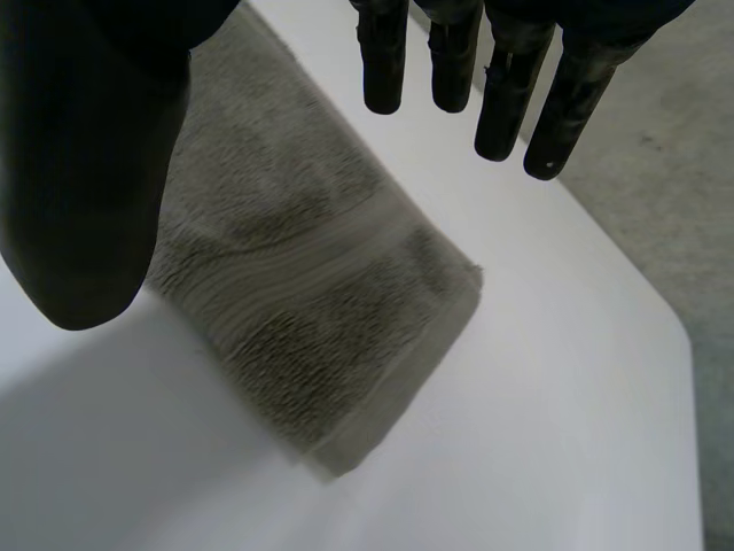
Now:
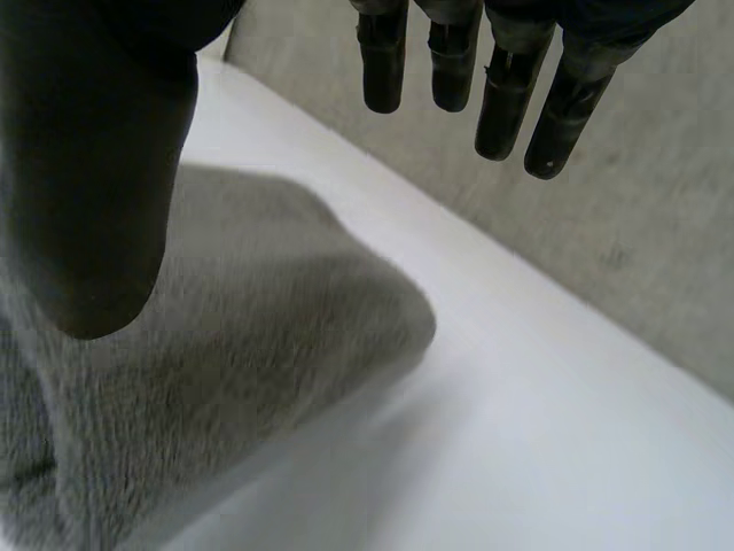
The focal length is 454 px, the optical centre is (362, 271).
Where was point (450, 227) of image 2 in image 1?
out of view
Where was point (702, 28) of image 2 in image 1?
out of view
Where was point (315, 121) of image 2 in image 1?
out of view
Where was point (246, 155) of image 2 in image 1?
out of view
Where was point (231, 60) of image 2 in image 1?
out of view
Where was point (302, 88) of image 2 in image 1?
out of view
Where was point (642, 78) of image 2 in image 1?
out of view
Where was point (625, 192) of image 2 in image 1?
out of view
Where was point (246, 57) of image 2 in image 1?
out of view
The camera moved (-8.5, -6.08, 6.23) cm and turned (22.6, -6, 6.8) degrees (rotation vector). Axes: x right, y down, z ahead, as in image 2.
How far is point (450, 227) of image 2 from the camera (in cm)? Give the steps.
In image 1: out of view, so can't triangulate
Depth ≈ 61.4 cm
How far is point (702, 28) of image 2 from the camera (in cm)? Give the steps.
In image 1: out of view, so can't triangulate
Depth ≈ 48.3 cm
